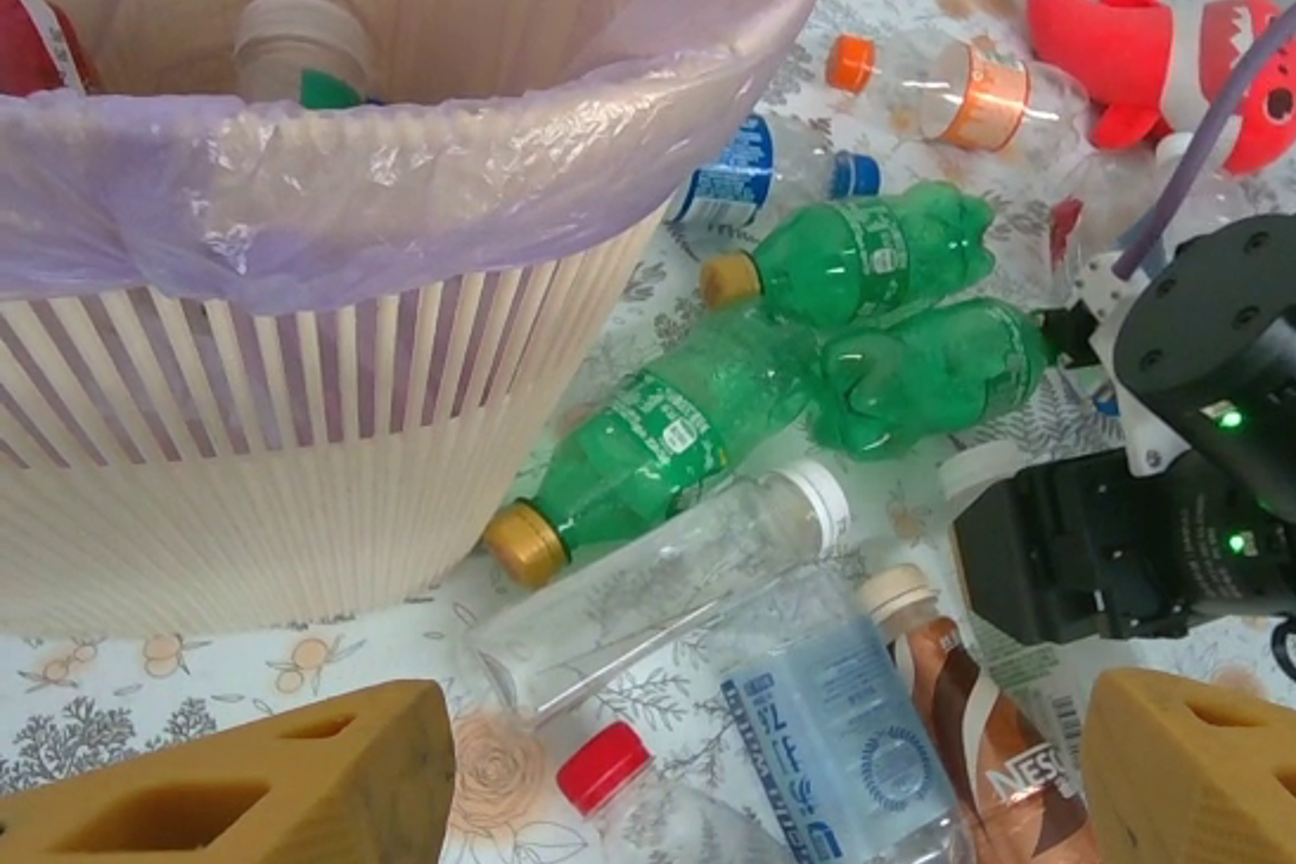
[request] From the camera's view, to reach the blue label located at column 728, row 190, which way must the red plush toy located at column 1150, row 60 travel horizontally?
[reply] Left
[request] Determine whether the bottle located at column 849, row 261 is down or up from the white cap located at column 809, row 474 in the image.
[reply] Up
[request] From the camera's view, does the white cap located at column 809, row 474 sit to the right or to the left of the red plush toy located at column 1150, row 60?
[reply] Left
